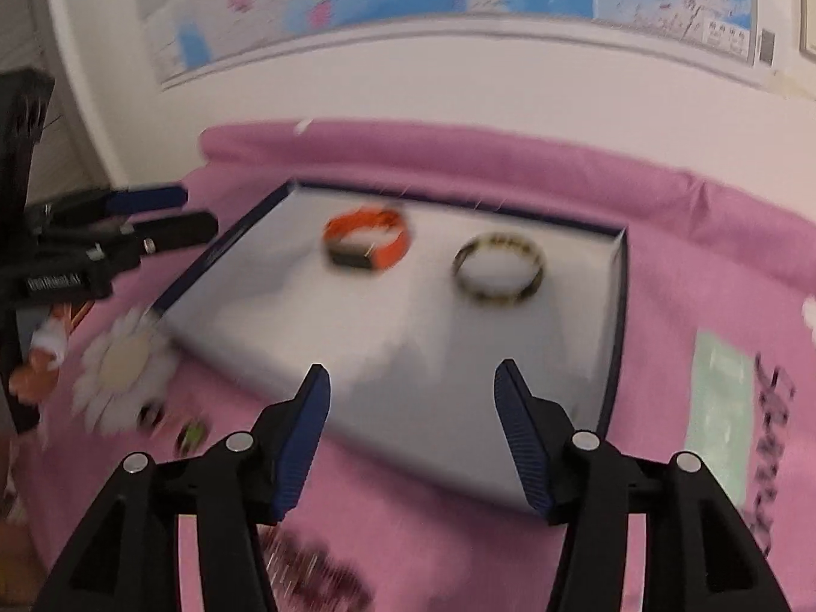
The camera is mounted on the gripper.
What width must the gripper clear to close on the orange watch (centimetres)? Roughly is fine. Write numbers in words. Answer: Six centimetres.
I want to know how far the orange watch is from the camera. (in centimetres) Roughly is fine. Write numbers in words. Answer: Twenty-six centimetres.
